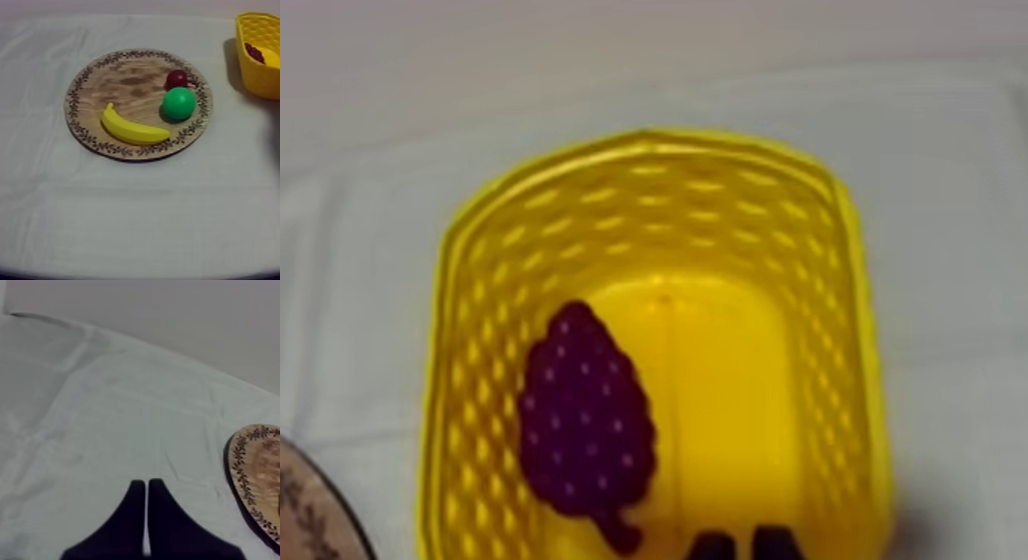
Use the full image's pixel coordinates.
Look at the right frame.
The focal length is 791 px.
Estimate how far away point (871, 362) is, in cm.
29.2
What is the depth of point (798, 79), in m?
0.48
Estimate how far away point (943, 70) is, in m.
0.49
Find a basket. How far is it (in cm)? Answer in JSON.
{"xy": [861, 336], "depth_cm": 29.9}
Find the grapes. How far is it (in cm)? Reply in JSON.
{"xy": [586, 417], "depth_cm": 34.2}
